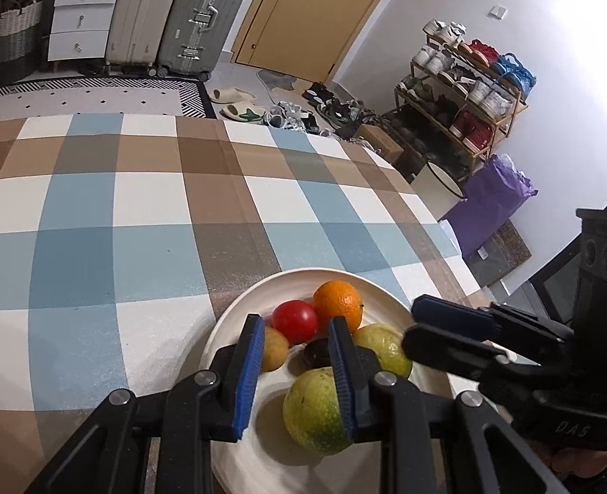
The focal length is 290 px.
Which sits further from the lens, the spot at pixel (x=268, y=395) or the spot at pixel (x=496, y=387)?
The spot at pixel (x=268, y=395)
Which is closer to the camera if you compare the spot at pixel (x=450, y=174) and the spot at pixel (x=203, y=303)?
The spot at pixel (x=203, y=303)
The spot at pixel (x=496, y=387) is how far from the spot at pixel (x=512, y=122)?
1.578 m
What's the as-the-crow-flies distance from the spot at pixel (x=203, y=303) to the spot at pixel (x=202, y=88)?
1.504 m
